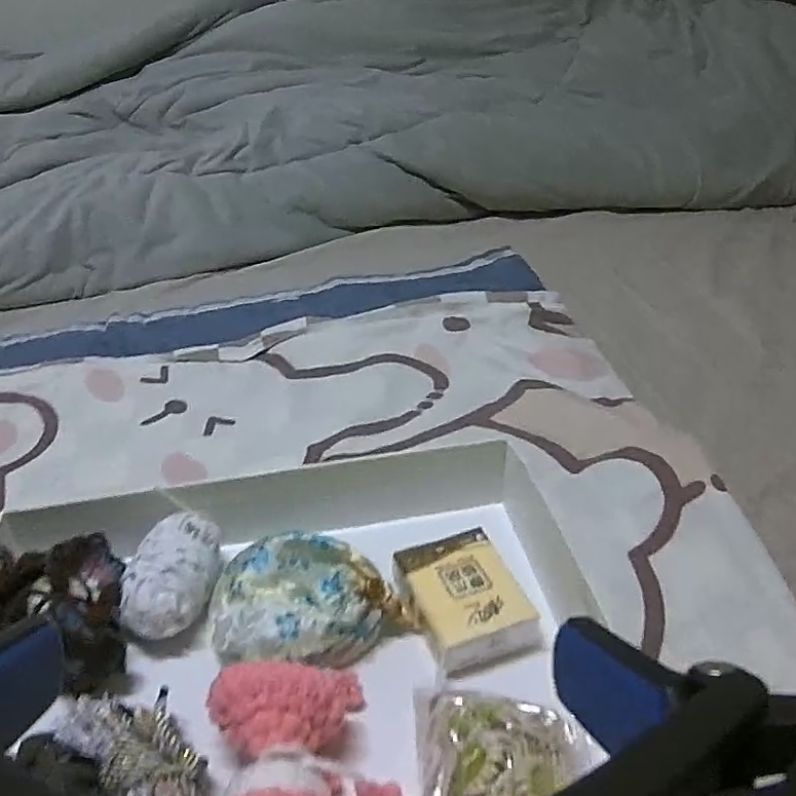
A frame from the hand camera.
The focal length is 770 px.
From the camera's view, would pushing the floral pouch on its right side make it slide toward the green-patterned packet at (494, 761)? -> no
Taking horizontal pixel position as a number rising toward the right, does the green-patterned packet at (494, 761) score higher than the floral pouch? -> yes
